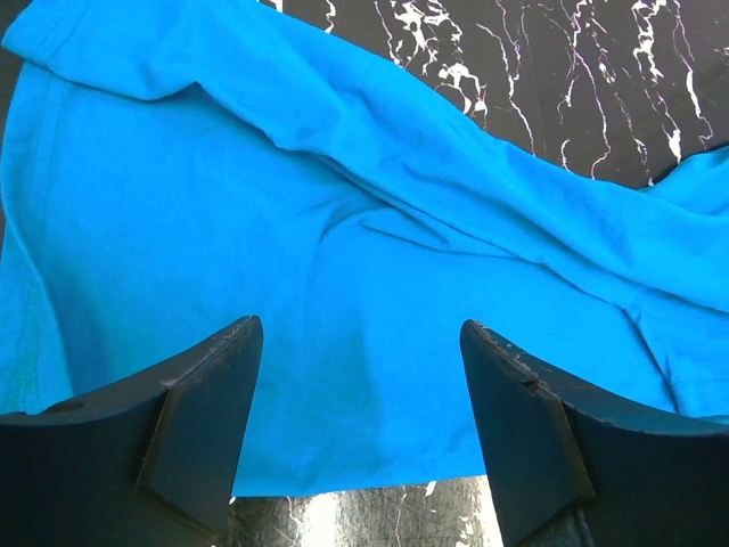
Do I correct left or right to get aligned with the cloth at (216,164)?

left

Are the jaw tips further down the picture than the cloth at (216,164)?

yes

